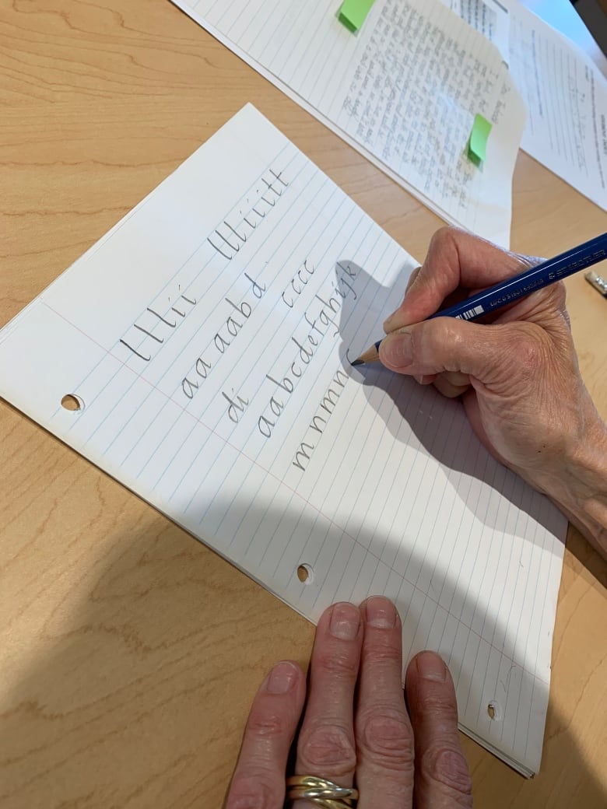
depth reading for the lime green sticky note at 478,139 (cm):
63
